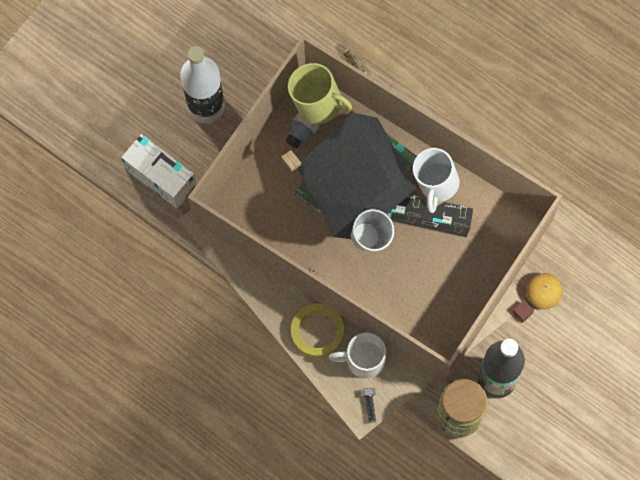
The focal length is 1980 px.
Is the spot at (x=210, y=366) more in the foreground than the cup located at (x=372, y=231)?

No.

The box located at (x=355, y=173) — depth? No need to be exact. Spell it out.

Three hundred eighty-three centimetres.

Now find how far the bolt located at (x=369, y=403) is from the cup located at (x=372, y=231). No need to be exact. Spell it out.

Thirty-four centimetres.

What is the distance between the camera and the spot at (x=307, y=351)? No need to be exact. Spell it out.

Three hundred eighty-nine centimetres.

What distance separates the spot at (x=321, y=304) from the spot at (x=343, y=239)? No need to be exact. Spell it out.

Fifteen centimetres.

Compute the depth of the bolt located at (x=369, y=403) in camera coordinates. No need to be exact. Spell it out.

Three hundred eighty-seven centimetres.

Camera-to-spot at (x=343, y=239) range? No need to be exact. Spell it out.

Three hundred ninety-seven centimetres.

